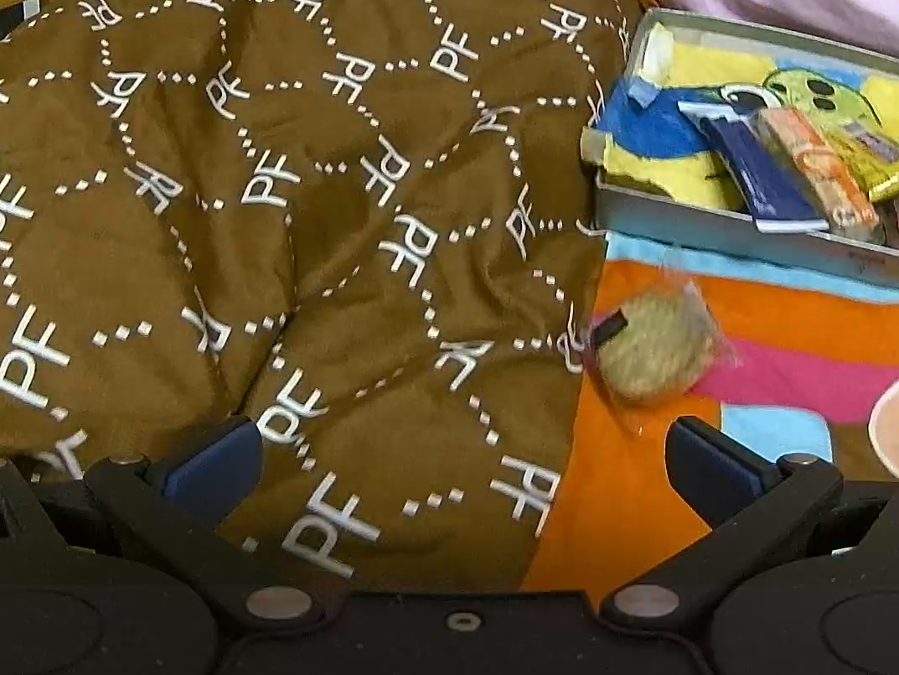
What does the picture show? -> A black gripper is over a bed with a brown patterned cover and a colourful cloth, near a round item in clear wrapping and a tray of packaged items.
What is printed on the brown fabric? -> White PF letters and dotted lines
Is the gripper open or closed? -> The gripper is open.
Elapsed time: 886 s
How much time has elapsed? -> 886 seconds have elapsed.
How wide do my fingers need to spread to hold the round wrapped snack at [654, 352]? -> 6.4 centimetres
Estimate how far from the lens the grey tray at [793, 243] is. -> 32.6 centimetres
